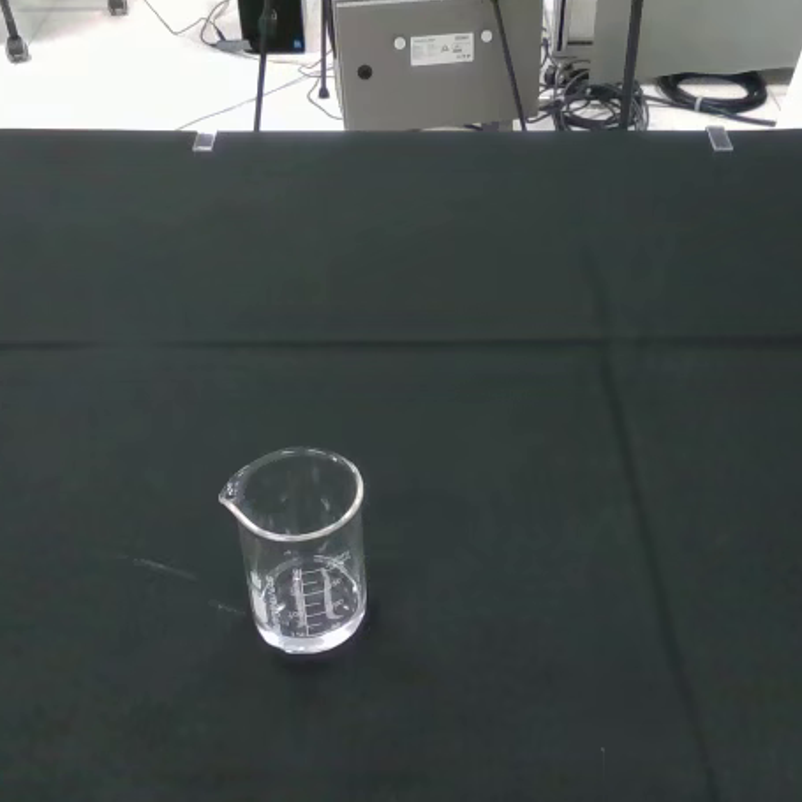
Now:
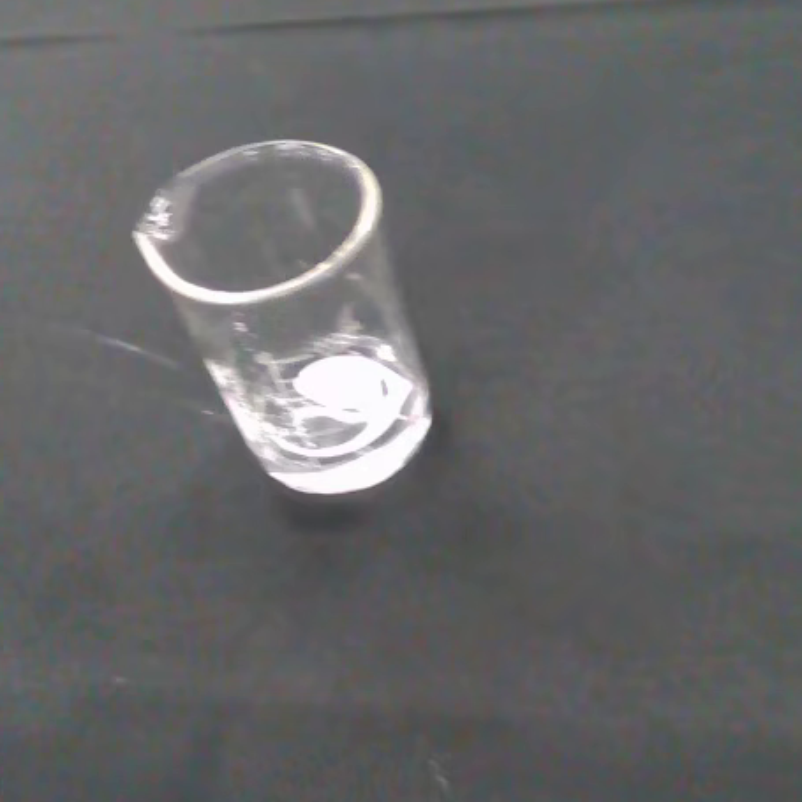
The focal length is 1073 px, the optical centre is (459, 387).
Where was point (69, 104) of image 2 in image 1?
[85, 393]
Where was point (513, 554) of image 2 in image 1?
[425, 685]
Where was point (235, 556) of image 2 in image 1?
[254, 694]
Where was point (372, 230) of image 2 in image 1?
[360, 501]
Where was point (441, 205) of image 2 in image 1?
[358, 471]
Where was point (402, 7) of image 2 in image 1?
[317, 334]
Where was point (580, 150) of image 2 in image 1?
[443, 437]
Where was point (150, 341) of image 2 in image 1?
[175, 560]
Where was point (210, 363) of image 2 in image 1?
[251, 575]
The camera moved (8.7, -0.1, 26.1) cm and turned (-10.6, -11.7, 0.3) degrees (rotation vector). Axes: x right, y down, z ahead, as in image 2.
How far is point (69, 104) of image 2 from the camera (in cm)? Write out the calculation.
Match in image 1: (85, 393)
Lens distortion: small
Without the rotation = (85, 393) rotated by (10.6, 11.7, -0.3) degrees = (314, 198)
Parallax in x = 314 - 69 = 245 px
Pixels from centre = 314 - 459 = -145 px
Depth = (focal length × move right - pixels from centre × move ahead) / parallax = (1073 × 8.7 - (-145) × 26.1) / 245 = (9335.1 - (-3784.5)) / 245 = 13119.6 / 245 = 53.5 cm
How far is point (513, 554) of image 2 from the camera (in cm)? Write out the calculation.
Match in image 1: (425, 685)
Lens distortion: small
Without the rotation = (425, 685) rotated by (10.6, 11.7, -0.3) degrees = (645, 481)
Parallax in x = 645 - 513 = 132 px
Pixels from centre = 645 - 459 = 186 px
Depth = (focal length × move right - pixels from centre × move ahead) / parallax = (1073 × 8.7 - 186 × 26.1) / 132 = (9335.1 - 4854.6) / 132 = 4480.5 / 132 = 33.9 cm
